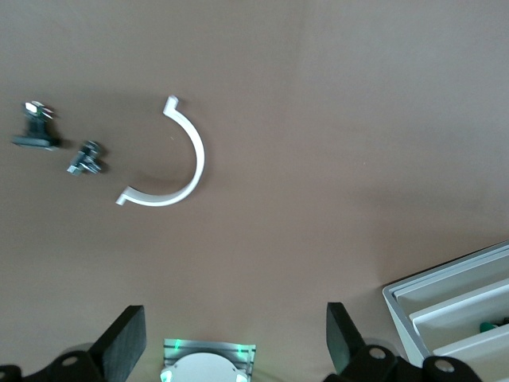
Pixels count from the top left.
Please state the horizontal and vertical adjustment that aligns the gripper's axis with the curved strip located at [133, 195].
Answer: left 7.6 in and up 1.2 in
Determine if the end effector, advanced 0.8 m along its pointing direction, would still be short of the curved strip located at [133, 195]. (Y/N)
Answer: N
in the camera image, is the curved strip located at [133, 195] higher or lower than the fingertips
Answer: higher
